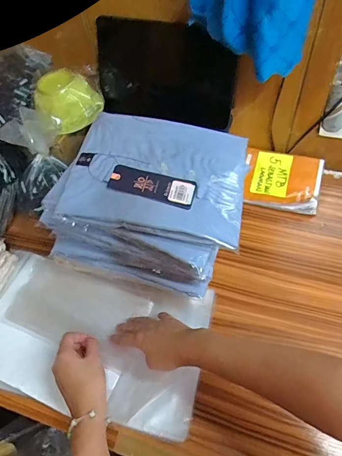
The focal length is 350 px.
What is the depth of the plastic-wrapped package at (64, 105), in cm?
63.5
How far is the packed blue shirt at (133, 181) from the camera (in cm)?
51.5
